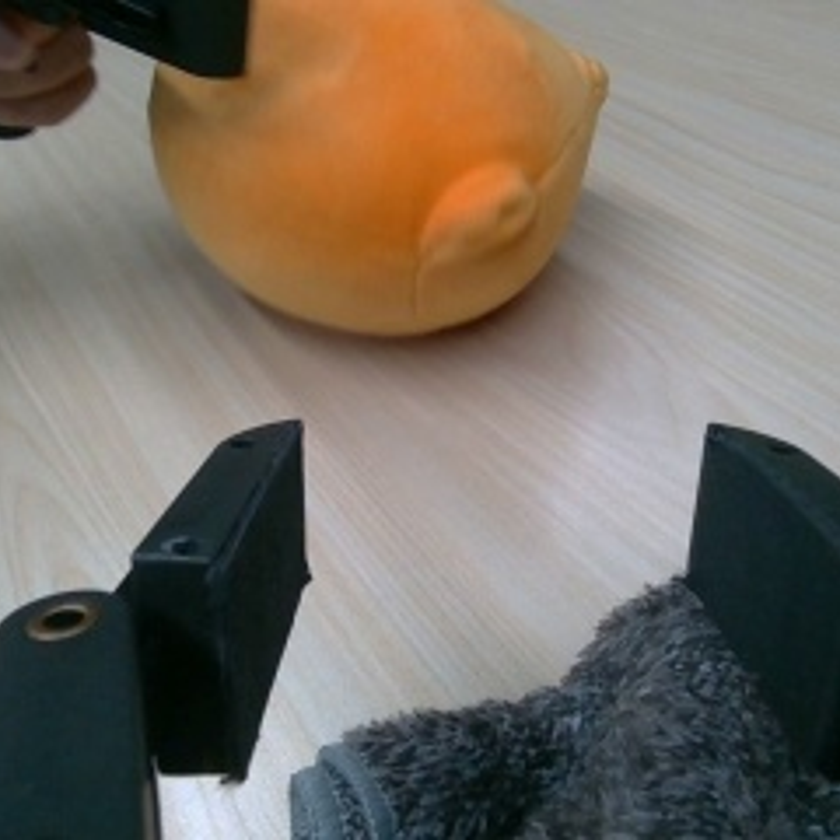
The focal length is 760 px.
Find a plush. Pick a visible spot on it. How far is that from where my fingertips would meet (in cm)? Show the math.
Where the fingertips would meet: pixel (486, 464), depth: about 11.2 cm
Plush: pixel (372, 166), depth: about 20.5 cm
Forward = object depth - fingertip depth = 20.5 - 11.2 = 9.3 cm
Right of the fingertips: about -2.3 cm
Down from the fingertips: about -7.5 cm
Distance = sqrt(forward^2 + right^2 + down^2) = sqrt(9.3^2 + (-2.3)^2 + (-7.5)^2) = 12.2 cm
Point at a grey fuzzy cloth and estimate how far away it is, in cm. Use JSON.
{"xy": [642, 750], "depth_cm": 12.5}
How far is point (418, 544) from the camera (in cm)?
21.3
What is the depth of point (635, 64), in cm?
38.0
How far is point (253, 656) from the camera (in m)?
0.081
